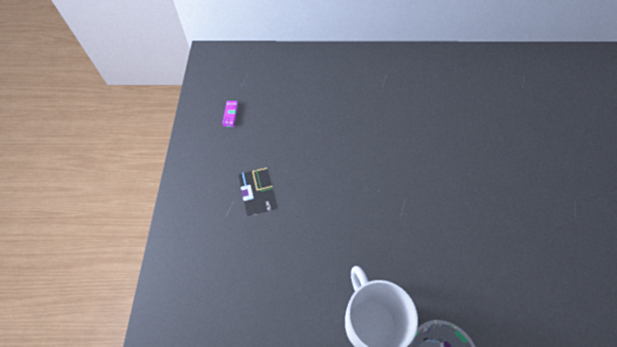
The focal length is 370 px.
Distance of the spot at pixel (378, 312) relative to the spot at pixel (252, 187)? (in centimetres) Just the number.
29.5
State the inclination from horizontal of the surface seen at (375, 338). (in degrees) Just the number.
0
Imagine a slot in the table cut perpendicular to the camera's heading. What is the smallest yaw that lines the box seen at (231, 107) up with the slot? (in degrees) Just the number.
87
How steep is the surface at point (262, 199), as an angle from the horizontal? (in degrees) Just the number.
0
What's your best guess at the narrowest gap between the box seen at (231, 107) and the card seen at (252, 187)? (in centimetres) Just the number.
10.8
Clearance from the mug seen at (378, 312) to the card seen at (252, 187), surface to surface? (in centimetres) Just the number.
17.3
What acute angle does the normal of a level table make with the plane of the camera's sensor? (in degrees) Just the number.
60
